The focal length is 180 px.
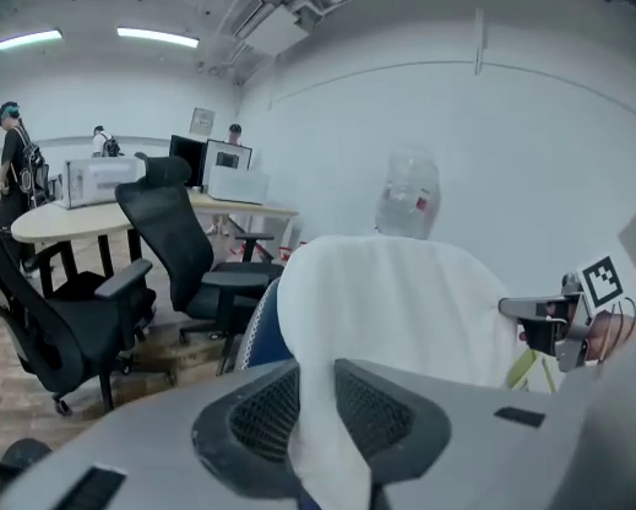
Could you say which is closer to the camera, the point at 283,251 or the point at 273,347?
the point at 273,347

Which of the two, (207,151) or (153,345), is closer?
(153,345)

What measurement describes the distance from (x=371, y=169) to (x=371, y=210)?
31.7cm

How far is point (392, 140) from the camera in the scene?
1181 millimetres

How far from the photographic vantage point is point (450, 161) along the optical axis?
0.918 meters

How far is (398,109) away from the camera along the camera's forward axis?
1.111 metres

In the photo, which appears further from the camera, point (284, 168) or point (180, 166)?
point (284, 168)

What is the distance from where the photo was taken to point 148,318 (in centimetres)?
102.8

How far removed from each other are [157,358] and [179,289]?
57.9 cm

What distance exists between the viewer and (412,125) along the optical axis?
1.061 metres

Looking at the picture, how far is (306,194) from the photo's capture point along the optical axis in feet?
6.220

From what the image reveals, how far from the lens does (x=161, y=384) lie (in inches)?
26.98

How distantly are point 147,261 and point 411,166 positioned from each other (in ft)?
4.210

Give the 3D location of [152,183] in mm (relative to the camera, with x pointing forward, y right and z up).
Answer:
(678, -779, 351)

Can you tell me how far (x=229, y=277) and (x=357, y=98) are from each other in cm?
176.2

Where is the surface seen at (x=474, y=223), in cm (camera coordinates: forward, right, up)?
(85.3, 87.4, 18.6)

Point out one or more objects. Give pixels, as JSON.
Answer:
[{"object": "white fabric", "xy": [396, 308]}]

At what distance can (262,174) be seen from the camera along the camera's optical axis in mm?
1560
